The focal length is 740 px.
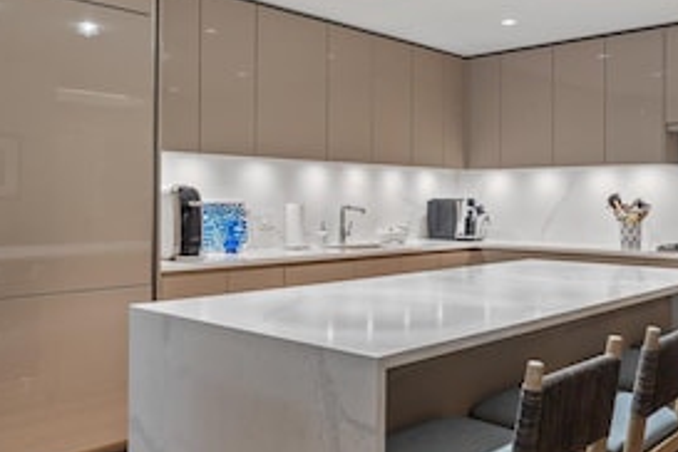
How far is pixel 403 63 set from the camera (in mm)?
5526

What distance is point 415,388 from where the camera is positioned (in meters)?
2.10

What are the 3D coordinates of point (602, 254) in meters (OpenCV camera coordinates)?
(1.77, 0.19, 5.00)

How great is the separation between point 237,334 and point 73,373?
1.84 meters

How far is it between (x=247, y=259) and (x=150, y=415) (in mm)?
2086

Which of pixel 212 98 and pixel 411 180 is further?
pixel 411 180

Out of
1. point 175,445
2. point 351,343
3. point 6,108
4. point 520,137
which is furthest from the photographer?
point 520,137

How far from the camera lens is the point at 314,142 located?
15.9ft

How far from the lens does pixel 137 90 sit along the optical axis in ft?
11.7

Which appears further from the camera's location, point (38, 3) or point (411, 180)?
point (411, 180)

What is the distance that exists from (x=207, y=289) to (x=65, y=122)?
1145 mm

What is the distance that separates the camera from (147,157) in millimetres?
3636

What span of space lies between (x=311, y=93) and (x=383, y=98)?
73cm

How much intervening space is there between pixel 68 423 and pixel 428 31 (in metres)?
3.47

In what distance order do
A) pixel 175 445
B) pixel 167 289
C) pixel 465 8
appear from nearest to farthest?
pixel 175 445, pixel 167 289, pixel 465 8

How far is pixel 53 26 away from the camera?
325 cm

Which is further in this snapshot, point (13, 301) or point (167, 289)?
point (167, 289)

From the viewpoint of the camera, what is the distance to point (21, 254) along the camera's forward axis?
3.18 metres

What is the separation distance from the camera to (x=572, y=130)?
5.43 m

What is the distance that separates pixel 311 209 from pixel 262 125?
3.34 feet

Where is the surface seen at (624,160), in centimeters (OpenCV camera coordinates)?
(199, -46, 518)

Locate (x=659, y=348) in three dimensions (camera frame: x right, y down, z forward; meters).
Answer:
(0.78, 0.30, 1.81)

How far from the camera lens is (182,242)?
13.6 ft
